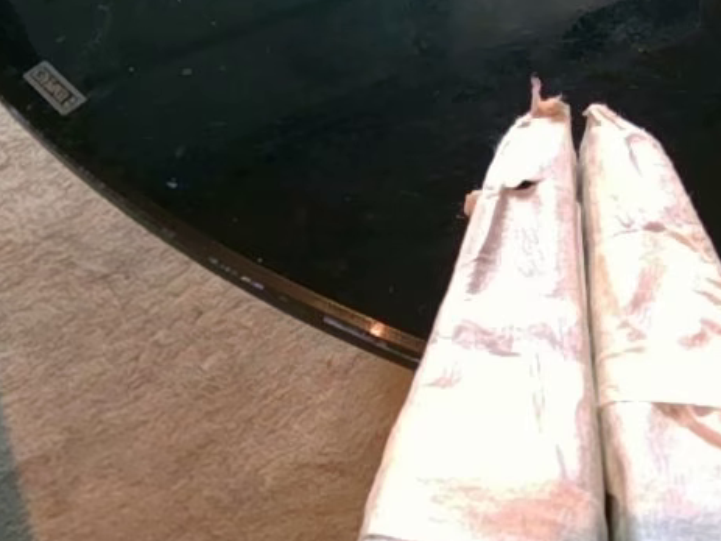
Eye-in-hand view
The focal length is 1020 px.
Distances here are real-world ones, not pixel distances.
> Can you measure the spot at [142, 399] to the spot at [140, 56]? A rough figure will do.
18 in.
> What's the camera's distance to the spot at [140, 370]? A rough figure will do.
31 in.
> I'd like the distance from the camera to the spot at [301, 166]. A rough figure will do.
13 in.
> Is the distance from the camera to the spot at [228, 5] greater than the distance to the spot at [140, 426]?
No.
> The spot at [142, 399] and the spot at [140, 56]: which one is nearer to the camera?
The spot at [140, 56].
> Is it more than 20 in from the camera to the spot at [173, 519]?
Yes.
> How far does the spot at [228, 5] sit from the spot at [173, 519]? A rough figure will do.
18 in.
